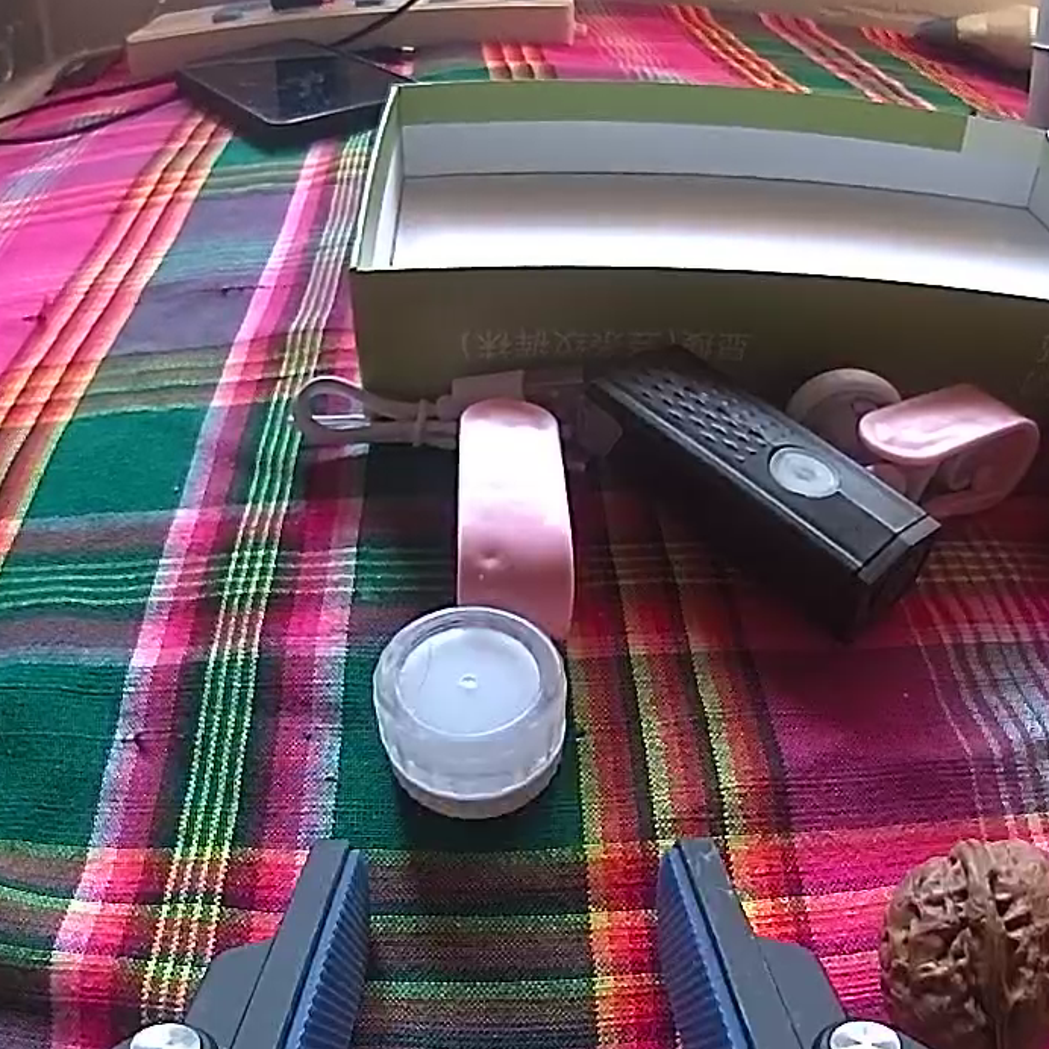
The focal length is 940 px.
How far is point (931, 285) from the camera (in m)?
0.17
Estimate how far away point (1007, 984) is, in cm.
9.4
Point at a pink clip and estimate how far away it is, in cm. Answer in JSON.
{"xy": [514, 513], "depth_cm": 14.6}
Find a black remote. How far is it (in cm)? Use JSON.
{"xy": [763, 490], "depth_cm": 15.0}
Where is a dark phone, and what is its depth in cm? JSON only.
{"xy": [296, 87], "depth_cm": 35.3}
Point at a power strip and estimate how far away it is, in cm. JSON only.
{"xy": [347, 14], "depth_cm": 42.0}
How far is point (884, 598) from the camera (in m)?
0.15
